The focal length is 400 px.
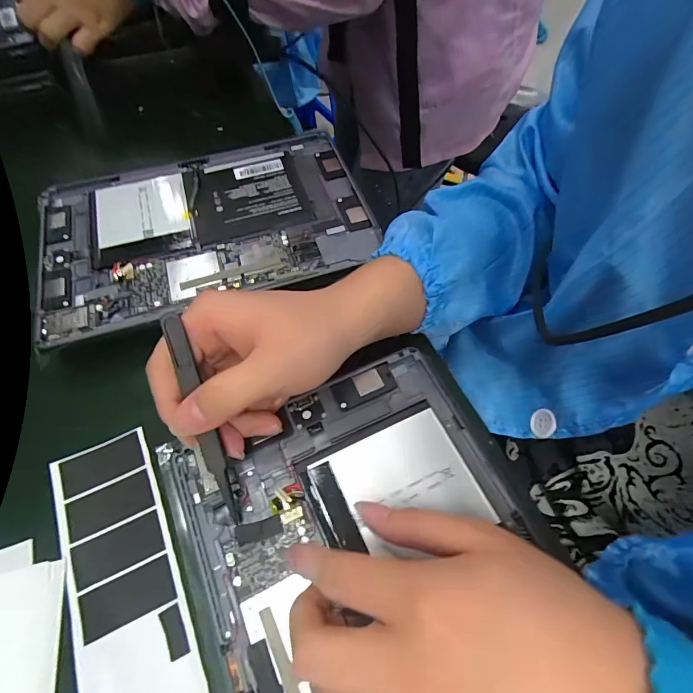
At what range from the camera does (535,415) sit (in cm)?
27.8

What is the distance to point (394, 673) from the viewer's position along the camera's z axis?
0.138 metres

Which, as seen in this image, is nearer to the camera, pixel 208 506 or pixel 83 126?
pixel 208 506

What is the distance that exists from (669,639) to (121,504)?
0.272 metres

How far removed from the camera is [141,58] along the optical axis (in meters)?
0.446

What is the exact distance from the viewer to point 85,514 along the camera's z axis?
9.51 inches

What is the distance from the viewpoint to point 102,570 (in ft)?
0.746

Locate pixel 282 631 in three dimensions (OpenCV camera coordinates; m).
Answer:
(-0.031, 0.139, 0.194)

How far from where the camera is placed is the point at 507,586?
0.480 feet

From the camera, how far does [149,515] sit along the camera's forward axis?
0.792 feet

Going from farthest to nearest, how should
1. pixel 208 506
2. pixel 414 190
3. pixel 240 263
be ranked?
1. pixel 414 190
2. pixel 240 263
3. pixel 208 506

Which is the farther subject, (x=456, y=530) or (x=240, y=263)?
(x=240, y=263)

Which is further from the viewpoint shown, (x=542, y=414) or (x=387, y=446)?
(x=542, y=414)

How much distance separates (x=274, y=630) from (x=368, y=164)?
67.8 cm

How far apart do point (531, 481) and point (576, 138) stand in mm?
240

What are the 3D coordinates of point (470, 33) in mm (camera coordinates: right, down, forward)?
(153, -385, 488)

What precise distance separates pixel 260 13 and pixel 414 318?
33.5 cm

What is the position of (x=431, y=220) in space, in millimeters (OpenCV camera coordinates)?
(55, -82, 259)

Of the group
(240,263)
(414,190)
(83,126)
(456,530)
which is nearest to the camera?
(456,530)

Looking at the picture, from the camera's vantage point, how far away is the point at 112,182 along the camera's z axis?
1.148ft

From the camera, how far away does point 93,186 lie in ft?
1.137

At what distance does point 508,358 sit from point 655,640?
19.8 cm

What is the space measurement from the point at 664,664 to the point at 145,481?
26.2cm
